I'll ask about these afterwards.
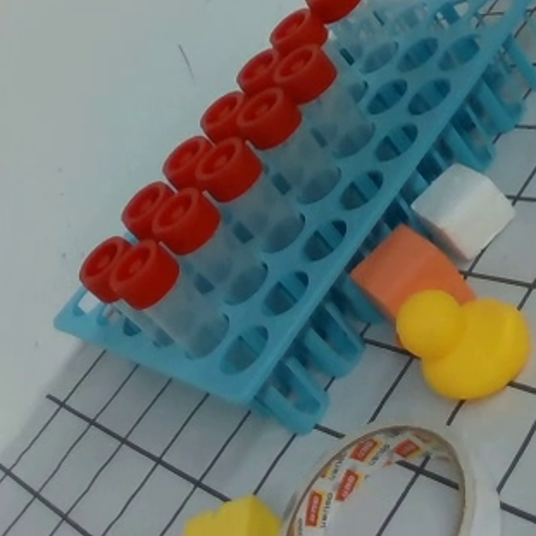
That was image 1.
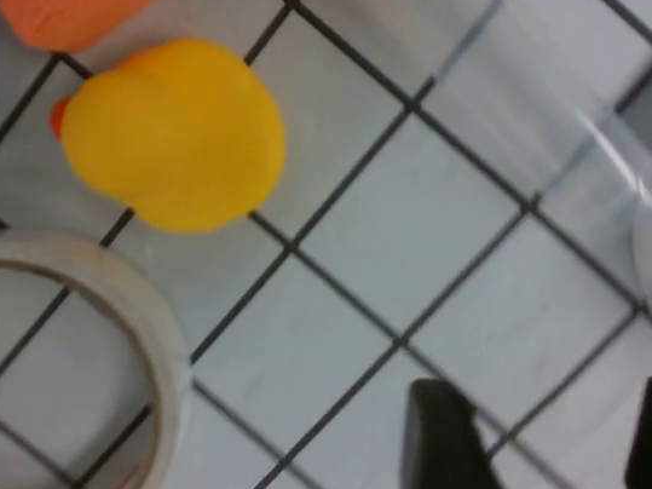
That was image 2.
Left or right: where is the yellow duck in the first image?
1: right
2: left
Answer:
1: right
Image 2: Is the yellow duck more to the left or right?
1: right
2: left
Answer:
2: left
